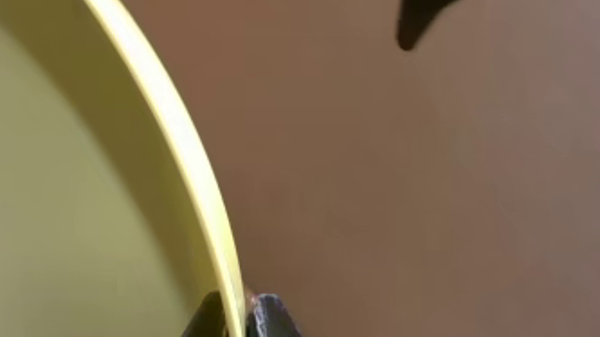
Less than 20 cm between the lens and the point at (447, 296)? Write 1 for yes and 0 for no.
0

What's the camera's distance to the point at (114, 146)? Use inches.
3.8 in.

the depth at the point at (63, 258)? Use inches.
4.2 in.

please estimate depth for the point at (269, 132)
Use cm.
59.9 cm.

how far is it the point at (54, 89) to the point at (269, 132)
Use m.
0.503 m.

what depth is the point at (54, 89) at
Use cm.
9.6 cm.

